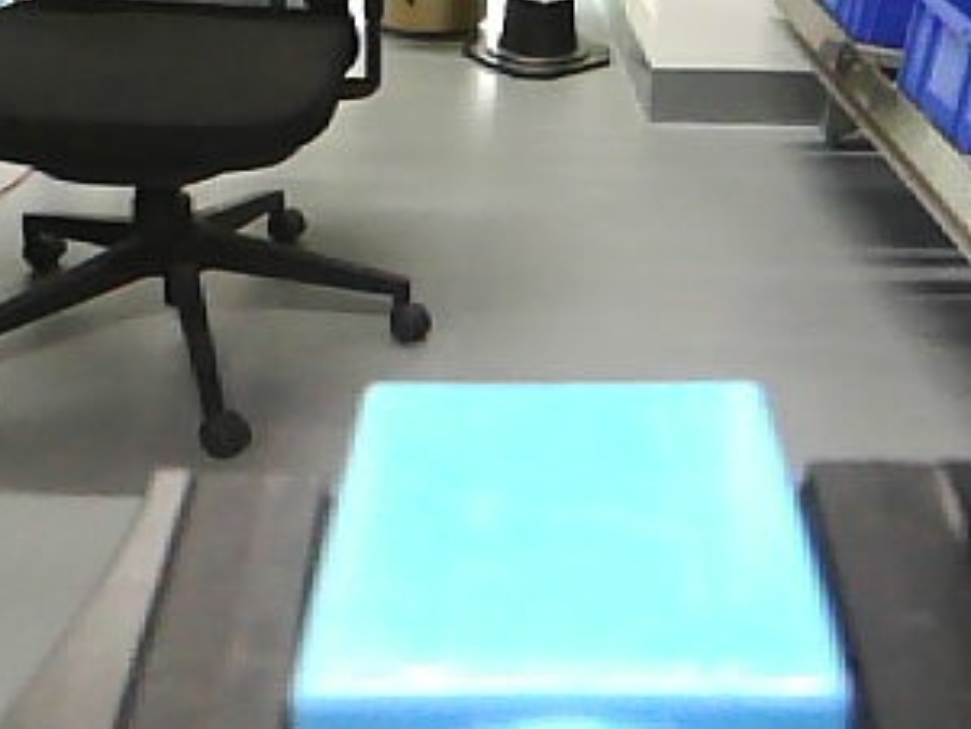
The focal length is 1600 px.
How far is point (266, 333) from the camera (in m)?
2.196
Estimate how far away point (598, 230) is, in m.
2.531
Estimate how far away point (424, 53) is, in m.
3.239
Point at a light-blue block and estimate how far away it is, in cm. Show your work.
Location: (575, 688)
Edges: (295, 680), (846, 680)
Size in the image = 846 - 295 = 551 px
Physical size ≈ 2.9 cm
Depth = focal length · physical size / size in the image = 1600 · 2.9 / 551 = 8.4 cm
